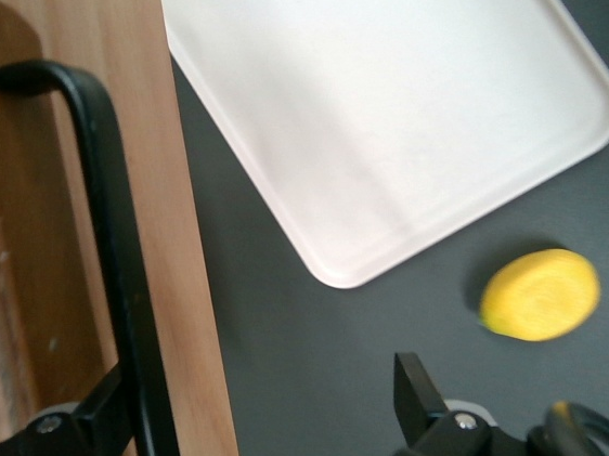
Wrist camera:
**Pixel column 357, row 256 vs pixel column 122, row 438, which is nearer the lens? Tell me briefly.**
pixel column 122, row 438

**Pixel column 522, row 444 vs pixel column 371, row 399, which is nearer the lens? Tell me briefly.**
pixel column 522, row 444

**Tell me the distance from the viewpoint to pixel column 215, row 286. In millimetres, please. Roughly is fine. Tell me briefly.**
That's 414 mm.

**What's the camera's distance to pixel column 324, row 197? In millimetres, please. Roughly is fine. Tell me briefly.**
370 mm from the camera.

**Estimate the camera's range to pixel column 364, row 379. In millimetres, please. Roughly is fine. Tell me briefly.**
It's about 390 mm away.

